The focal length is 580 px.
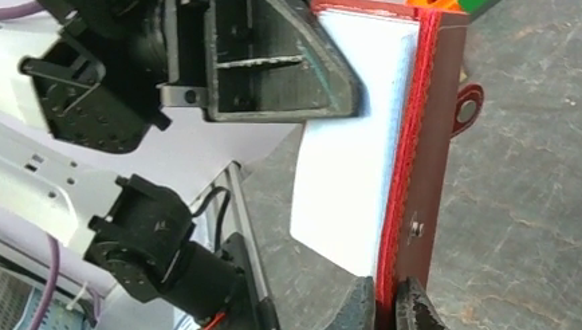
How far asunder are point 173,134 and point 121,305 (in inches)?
9.65

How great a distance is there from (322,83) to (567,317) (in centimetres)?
18.7

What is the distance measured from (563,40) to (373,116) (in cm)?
32.1

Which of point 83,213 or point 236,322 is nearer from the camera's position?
point 83,213

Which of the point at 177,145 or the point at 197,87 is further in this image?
the point at 177,145

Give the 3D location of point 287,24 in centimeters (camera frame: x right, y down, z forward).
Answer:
(0.0, -5.6, 24.2)

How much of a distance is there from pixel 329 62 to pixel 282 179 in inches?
19.13

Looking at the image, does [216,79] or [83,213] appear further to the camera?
[83,213]

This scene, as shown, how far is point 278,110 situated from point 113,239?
30.1 cm

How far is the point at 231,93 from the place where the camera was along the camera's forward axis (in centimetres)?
26.6

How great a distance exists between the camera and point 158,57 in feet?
1.120

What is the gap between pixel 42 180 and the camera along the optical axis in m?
0.499

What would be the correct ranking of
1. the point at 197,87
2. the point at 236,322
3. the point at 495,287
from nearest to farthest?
the point at 197,87 < the point at 495,287 < the point at 236,322

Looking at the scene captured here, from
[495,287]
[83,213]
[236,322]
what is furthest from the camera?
[236,322]

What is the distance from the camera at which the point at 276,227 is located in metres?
0.631

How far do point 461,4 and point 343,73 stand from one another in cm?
42.5

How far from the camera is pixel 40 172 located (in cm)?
50.0

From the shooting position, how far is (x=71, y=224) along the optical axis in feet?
1.649

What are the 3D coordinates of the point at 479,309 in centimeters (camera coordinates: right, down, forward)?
(11.5, 8.8, 33.8)

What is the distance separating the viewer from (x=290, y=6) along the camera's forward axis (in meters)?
0.236

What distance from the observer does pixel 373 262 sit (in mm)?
210

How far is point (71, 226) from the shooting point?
0.503 meters

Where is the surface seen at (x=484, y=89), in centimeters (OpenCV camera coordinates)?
(16.9, -6.7, 49.3)
